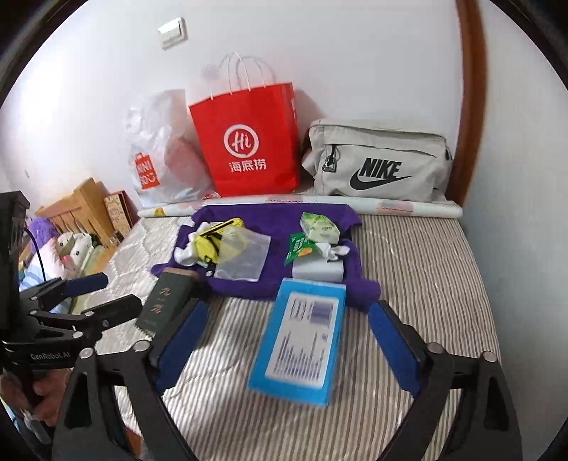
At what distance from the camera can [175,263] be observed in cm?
37.2

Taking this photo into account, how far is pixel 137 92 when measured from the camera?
0.455m

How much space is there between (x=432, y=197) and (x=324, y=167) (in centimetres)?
28.2

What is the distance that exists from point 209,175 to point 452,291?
63.8 cm

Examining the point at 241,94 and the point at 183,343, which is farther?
the point at 241,94

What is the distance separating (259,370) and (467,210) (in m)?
0.696

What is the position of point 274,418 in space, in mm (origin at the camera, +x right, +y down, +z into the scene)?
(-18, 223, 209)

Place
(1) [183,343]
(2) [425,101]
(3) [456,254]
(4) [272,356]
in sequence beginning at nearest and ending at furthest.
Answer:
(1) [183,343] < (4) [272,356] < (3) [456,254] < (2) [425,101]

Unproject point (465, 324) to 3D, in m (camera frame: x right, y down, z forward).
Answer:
(0.288, 0.135, 0.248)

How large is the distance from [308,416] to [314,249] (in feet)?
0.820

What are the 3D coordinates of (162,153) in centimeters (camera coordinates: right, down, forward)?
(-31.1, -21.7, 43.9)

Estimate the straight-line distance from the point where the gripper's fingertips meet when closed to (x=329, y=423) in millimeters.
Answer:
204

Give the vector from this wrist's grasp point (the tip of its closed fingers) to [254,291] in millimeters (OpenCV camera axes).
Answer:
(-53, 40, 195)

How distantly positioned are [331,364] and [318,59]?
1.990 feet

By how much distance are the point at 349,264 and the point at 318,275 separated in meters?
0.052

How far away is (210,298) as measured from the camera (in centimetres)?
35.4

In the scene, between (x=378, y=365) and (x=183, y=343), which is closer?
(x=183, y=343)

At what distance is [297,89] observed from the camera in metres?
0.456

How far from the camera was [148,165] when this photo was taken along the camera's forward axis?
45.5cm

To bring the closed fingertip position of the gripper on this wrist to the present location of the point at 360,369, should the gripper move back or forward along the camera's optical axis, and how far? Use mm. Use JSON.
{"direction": "forward", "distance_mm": 114}

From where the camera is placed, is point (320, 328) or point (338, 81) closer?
point (320, 328)

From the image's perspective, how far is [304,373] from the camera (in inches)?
7.88

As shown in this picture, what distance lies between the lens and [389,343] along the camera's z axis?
0.087 meters

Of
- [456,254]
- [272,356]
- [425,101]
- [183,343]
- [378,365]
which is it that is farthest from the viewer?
[425,101]

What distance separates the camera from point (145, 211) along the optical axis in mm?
559

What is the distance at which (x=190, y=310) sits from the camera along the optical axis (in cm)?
9.6

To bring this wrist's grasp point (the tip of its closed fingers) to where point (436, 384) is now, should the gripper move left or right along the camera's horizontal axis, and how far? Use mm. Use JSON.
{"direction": "right", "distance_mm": 49}
